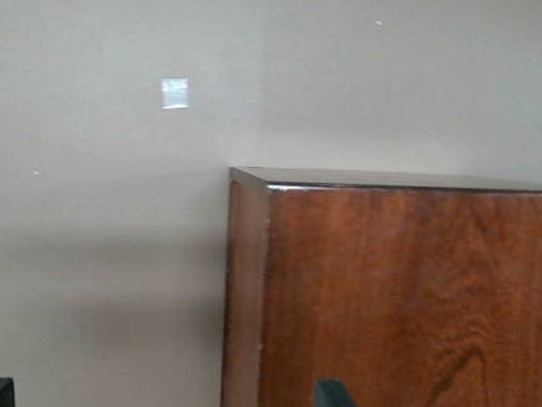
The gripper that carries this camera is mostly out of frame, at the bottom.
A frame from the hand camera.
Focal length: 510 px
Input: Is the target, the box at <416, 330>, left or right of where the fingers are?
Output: Right for the box at <416, 330>.
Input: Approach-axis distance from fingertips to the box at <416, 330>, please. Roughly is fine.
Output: About 189 mm along the axis.
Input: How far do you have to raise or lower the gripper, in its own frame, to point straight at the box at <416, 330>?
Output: The gripper should go 43 mm down.
